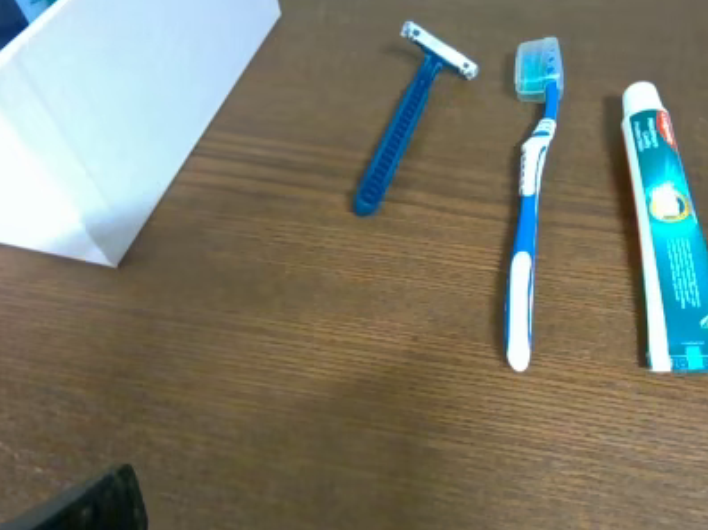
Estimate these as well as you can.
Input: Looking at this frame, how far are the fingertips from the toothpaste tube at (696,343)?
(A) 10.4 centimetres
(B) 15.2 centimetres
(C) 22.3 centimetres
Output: (B) 15.2 centimetres
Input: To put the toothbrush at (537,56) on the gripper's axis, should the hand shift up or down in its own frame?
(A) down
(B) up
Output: (B) up
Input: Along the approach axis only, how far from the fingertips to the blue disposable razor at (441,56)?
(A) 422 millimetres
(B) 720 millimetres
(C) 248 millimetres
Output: (C) 248 millimetres
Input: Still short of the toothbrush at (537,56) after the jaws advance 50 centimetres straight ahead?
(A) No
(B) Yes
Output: (A) No
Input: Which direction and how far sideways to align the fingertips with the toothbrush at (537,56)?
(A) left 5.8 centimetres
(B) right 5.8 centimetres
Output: (B) right 5.8 centimetres
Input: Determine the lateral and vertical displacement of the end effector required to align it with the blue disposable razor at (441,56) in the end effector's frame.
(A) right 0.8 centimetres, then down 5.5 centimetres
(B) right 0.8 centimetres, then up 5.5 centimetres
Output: (B) right 0.8 centimetres, then up 5.5 centimetres
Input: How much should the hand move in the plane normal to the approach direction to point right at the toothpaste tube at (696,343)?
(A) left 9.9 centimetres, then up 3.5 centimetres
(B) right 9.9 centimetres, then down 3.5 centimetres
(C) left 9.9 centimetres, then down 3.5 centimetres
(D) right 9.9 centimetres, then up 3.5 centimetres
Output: (B) right 9.9 centimetres, then down 3.5 centimetres
